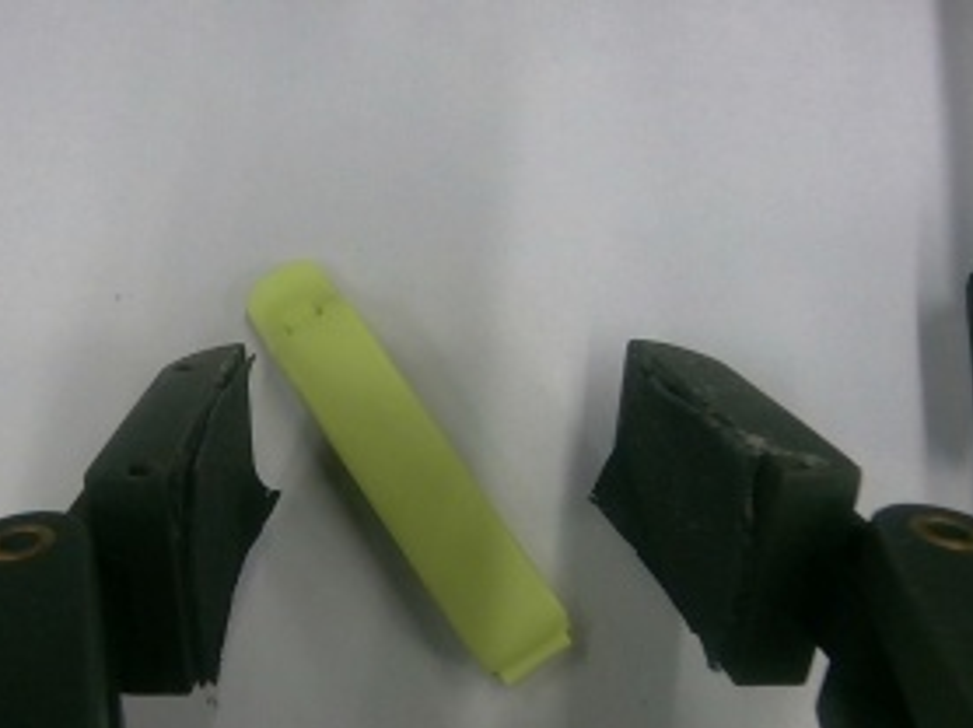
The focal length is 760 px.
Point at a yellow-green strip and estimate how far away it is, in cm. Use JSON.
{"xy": [481, 579], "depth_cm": 9.4}
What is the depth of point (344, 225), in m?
0.118
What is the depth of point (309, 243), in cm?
11.8
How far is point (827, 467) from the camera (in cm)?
6.5
